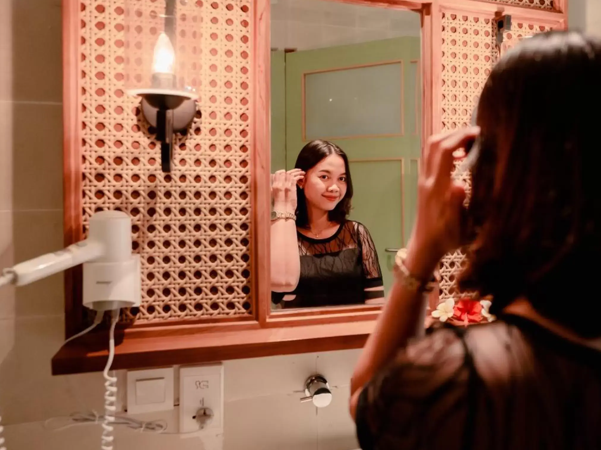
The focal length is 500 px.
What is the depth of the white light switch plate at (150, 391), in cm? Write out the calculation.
Edges: (126, 390), (174, 390)
Actual span ≈ 8.7 cm
Span in pixels = 174 - 126 = 48 px
Distance = focal length * actual span / span in pixels = 500 * 8.7 / 48 = 90.6 cm
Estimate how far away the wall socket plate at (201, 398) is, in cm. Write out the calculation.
Edges: (201, 365), (201, 429)
Actual span ≈ 12.0 cm
Span in pixels = 429 - 365 = 64 px
Distance = focal length * actual span / span in pixels = 500 * 12.0 / 64 = 93.8 cm
